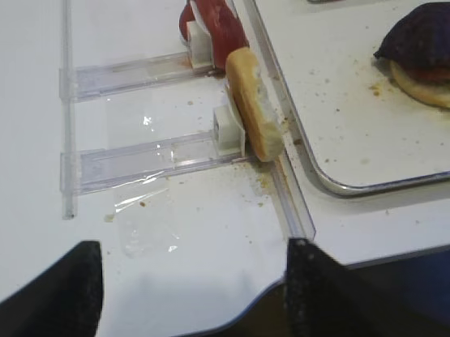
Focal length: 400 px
sideways offset the dark purple cabbage located at 416,44 vs gripper
Measure in centimetres. No need to be exact. Use signs: + is left. -18
Give the up/down error between the gripper's forward axis and the dark purple cabbage located at 416,44, measured in the wrist camera view. Measure in centimetres. No need to be exact. Count down as positive. -5
Is the gripper going to be short of the dark purple cabbage located at 416,44 even after moving 30 cm in the direction it points? Yes or no? No
